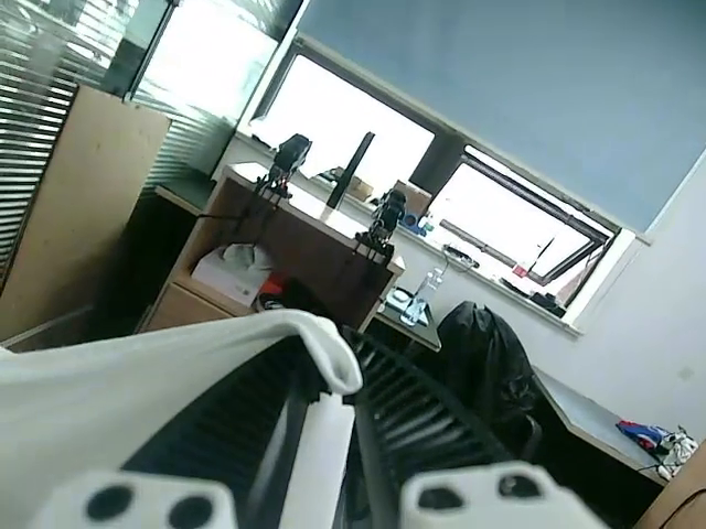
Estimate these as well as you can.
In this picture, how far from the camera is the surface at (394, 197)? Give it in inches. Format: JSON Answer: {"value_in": 61.3}
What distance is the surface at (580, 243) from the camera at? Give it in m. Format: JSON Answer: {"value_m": 2.502}
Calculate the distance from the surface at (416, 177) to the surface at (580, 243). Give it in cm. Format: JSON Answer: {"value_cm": 88.7}
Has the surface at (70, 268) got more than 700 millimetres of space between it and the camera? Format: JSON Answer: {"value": true}
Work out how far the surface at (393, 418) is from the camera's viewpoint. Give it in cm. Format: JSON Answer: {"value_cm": 9.8}
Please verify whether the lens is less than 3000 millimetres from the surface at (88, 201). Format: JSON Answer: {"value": true}
